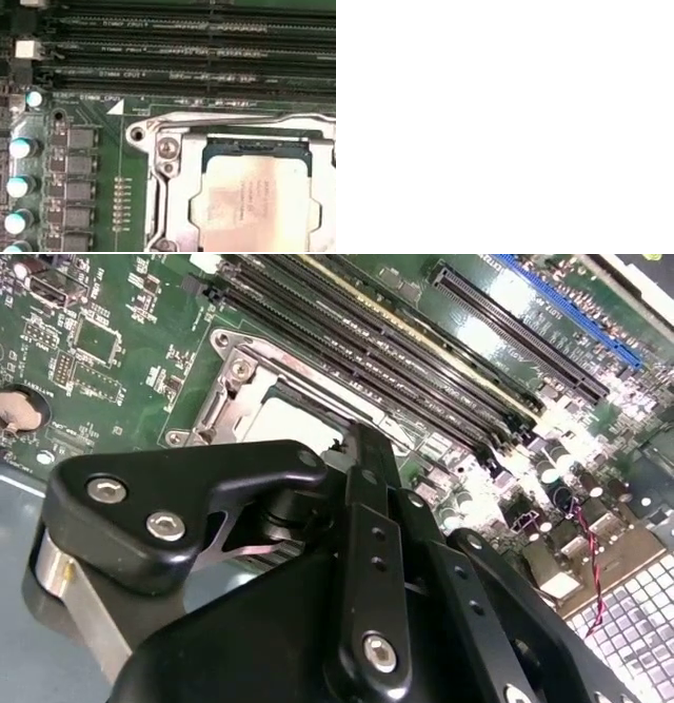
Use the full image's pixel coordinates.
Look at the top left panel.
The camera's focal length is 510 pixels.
By my estimate, the cpu at (253, 207) is 7.5 inches from the camera.
The range from the camera to the surface at (223, 47) is 7.9 inches.
The camera is separated from the surface at (121, 205) by 7.9 inches.
As the crow flies, the cpu at (253, 207) to the surface at (71, 84) is 3.4 inches.
distance from the surface at (121, 205) to the surface at (188, 236) is roughly 1.2 inches
From where the picture was taken, the surface at (188, 236) is about 7.6 inches away.
As the crow flies, the surface at (2, 243) to the surface at (41, 161) is 1.4 inches.
